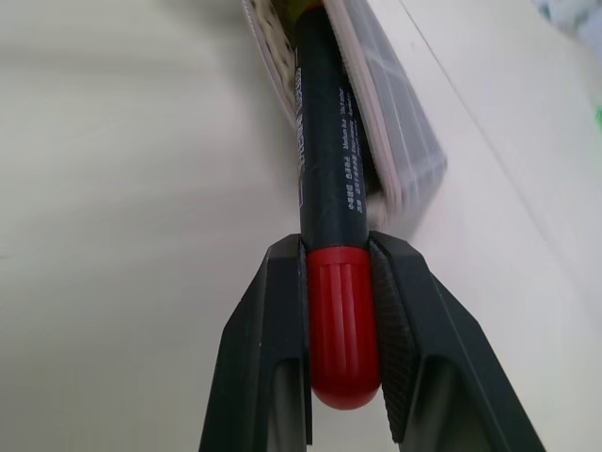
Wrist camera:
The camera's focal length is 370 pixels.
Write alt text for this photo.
A black and red marker between a gripper's dark fingers above a pale surface.
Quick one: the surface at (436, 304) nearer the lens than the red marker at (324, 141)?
Yes.
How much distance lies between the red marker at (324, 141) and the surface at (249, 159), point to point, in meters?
0.065 m.
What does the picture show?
A black marker-like object with a rounded red end sits between two dark gripper fingers, with a blurry block-shaped object behind it on a pale surface.
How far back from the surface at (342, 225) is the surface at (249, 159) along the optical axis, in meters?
0.071 m.
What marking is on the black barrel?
Small, light-colored printed text
